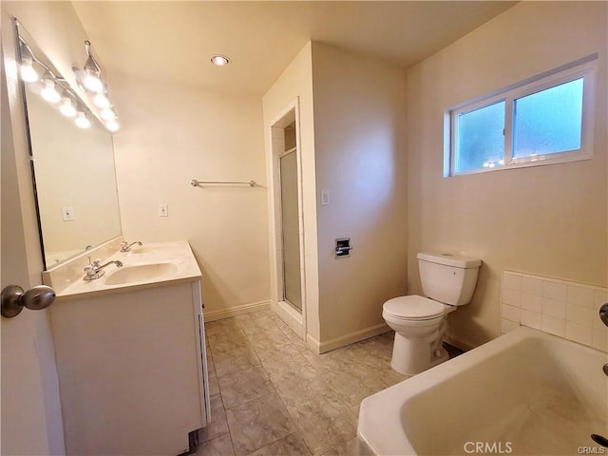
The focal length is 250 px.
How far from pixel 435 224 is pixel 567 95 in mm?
1020

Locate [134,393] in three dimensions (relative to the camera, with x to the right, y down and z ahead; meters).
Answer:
(-0.72, 0.71, 1.06)

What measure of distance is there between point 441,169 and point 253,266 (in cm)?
200

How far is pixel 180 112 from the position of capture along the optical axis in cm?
231

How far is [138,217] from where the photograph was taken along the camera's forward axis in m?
2.20

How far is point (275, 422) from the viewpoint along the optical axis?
4.33 ft

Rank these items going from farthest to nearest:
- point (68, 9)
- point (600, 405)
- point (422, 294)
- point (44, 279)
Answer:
1. point (422, 294)
2. point (68, 9)
3. point (600, 405)
4. point (44, 279)

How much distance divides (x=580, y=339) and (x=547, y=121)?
120cm

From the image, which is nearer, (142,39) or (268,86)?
(142,39)

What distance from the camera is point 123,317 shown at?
1.03m

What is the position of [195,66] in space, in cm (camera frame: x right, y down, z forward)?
(-87, -130, 200)

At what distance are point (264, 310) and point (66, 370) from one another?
1900 millimetres

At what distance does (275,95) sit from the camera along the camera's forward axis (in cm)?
233

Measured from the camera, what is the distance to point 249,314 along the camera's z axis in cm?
266

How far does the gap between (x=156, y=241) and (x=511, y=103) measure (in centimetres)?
290

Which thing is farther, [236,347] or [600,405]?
[236,347]

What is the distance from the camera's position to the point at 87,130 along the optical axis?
5.23 ft

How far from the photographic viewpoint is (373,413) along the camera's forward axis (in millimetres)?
852

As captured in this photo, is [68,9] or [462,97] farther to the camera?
[462,97]

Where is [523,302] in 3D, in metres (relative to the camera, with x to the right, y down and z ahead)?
(1.32, 0.45, 1.50)

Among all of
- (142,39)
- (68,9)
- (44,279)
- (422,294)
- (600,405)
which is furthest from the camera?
(422,294)

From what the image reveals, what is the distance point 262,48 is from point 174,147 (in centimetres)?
117

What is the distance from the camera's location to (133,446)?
1068 mm
